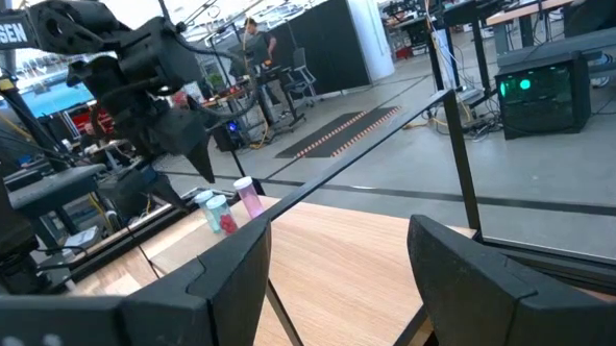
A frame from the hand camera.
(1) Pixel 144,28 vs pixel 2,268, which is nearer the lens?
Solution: Pixel 144,28.
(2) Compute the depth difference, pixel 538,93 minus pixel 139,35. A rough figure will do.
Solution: About 1.79 meters.
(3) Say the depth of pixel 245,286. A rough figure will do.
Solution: About 0.08 meters.
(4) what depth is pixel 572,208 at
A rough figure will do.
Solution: About 1.53 meters.
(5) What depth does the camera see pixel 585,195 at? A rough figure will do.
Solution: About 1.58 meters.
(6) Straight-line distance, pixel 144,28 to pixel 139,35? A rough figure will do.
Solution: About 0.01 meters.
